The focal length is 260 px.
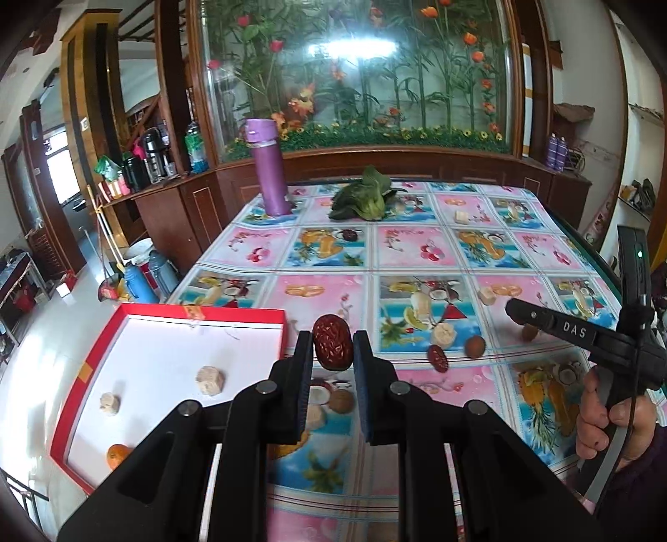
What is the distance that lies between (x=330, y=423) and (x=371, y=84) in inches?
56.50

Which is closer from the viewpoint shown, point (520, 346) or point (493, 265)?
point (520, 346)

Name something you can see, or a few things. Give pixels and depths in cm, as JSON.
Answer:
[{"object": "red box", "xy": [200, 314], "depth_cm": 28.0}, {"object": "bok choy", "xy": [366, 198], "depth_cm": 45.7}, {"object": "wrinkled red date", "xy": [332, 348], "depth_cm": 11.4}, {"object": "banana slice", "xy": [442, 335], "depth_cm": 24.7}, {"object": "dark fruit", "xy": [349, 235], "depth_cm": 44.3}, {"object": "purple bottle", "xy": [270, 166], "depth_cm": 49.5}]

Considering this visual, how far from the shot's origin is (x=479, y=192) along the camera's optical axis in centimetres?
54.7

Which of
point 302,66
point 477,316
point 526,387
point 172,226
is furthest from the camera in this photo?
point 172,226

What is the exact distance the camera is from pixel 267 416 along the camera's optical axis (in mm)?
66

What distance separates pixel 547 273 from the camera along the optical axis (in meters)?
0.318

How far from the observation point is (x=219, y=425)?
0.201 ft

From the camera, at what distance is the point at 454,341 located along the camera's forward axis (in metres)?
0.255

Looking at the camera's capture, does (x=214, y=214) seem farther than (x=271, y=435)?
Yes

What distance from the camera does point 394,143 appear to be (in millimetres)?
1219

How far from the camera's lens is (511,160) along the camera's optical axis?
3.578ft

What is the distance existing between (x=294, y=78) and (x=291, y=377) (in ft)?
4.742

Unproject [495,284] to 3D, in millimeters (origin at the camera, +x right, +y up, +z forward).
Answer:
(237, -14, 315)

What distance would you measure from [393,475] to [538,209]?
2.202 ft

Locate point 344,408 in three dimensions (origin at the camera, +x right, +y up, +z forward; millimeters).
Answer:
(12, -116, 201)

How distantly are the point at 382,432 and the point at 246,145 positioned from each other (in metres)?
1.531

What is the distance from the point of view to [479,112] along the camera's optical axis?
1069 millimetres
